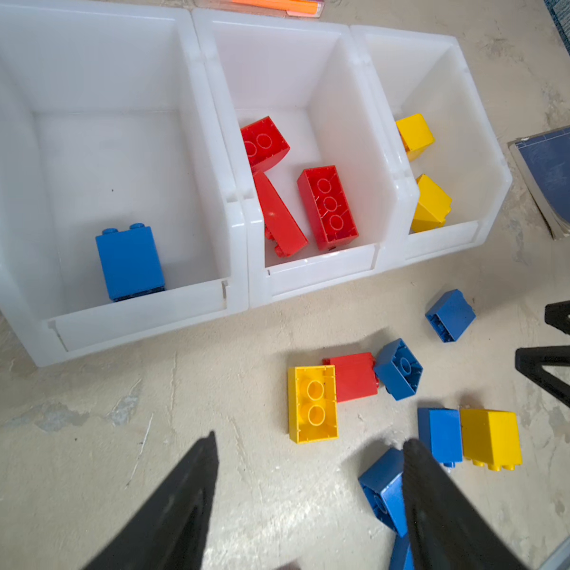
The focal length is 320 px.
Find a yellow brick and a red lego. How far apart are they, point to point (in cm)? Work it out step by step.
Yellow brick: pixel (489, 428), depth ~ 26.8 cm
Red lego: pixel (325, 203), depth ~ 27.8 cm
Difference in the image plane ~ 22.6 cm
Depth difference = 27.8 - 26.8 = 1.0 cm
Distance = sqrt(difference in the image plane**2 + depth difference**2) = sqrt(22.6**2 + 1.0**2) = 22.6 cm
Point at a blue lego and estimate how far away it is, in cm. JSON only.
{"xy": [132, 268], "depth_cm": 20.0}
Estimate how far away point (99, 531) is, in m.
0.191
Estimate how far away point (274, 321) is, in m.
0.259
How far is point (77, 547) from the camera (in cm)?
18.6
